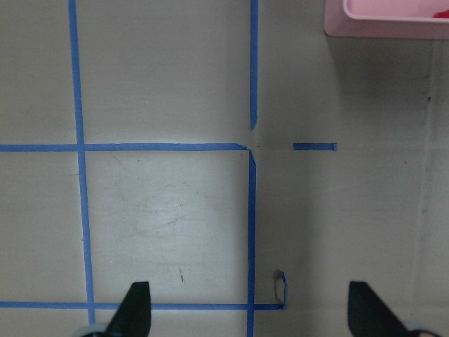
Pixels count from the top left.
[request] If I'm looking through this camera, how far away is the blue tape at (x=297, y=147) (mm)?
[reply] Roughly 452 millimetres.
